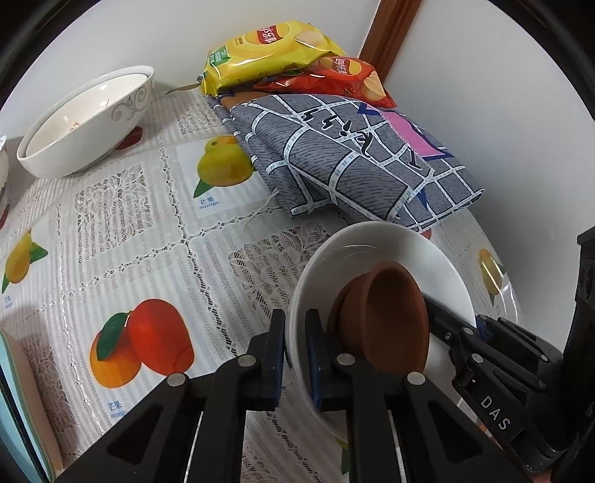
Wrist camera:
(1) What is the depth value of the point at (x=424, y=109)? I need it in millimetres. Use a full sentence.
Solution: The distance from the camera to the point at (x=424, y=109) is 344 millimetres.
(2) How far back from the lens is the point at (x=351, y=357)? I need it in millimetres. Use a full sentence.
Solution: The point at (x=351, y=357) sits 78 millimetres from the camera.
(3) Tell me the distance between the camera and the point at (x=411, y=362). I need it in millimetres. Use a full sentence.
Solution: The point at (x=411, y=362) has a depth from the camera of 113 millimetres.
